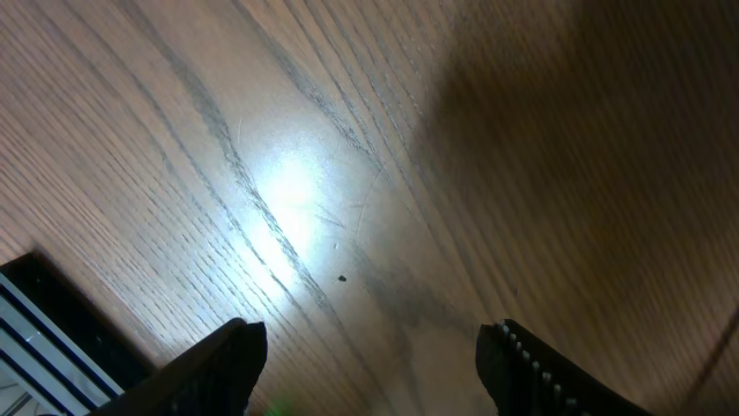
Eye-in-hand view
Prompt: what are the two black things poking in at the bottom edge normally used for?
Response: they're gripper fingers, used for grasping and holding objects.

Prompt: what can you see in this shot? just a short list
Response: wooden surface, two black gripper fingers, grey and black slatted object

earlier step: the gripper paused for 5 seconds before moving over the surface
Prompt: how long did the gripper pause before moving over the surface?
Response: it paused for 5 seconds.

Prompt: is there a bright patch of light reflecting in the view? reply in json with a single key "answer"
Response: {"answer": "yes"}

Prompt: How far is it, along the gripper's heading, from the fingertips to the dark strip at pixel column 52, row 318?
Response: approx. 4.0 in

